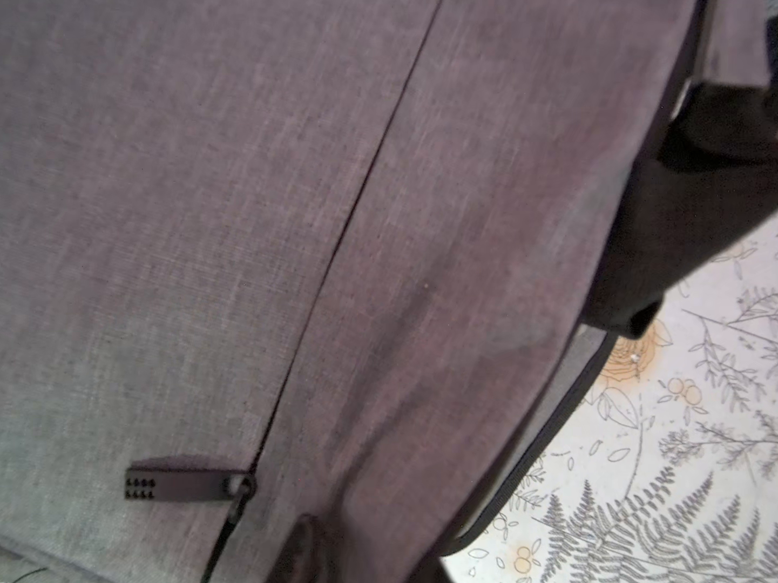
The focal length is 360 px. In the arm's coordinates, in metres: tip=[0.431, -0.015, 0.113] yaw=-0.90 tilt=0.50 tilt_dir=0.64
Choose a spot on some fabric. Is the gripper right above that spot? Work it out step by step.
Fabric: pixel (137, 239)
Where the gripper would land: (362, 516)
Offset right in the picture ≈ -0.062 m
Offset up in the picture ≈ 0.072 m
Picture right, in the arm's axes = (cos(yaw), sin(yaw)) = (cos(-0.90), sin(-0.90)) = (0.622, -0.783)
Picture up, in the arm's axes = (-sin(yaw), cos(yaw)) = (0.783, 0.622)
Move = offset right × picture right + offset up × picture up = -0.062 × (0.622, -0.783) + 0.072 × (0.783, 0.622) = (0.018, 0.093) m
New position = tip + move = (0.431, -0.015) + (0.018, 0.093) = (0.449, 0.078) m
Distance to move = √(0.018² + 0.093²) = 0.095 m
Lined up (within 0.02 m)? 0.095 ≥ 0.02, so no
